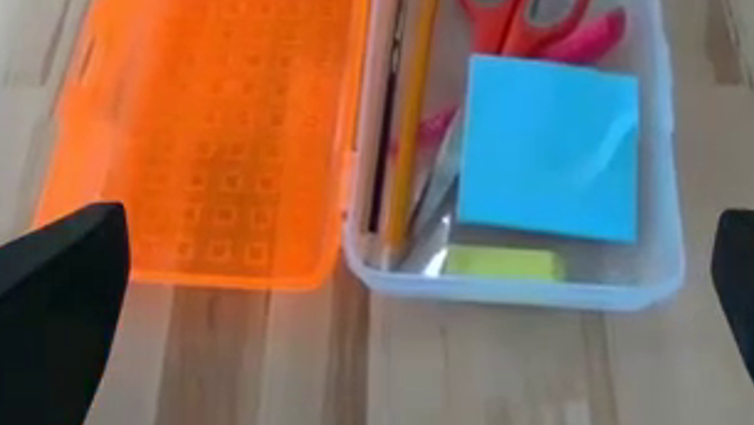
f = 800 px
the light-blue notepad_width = 0.075 m
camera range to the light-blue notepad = 0.352 m
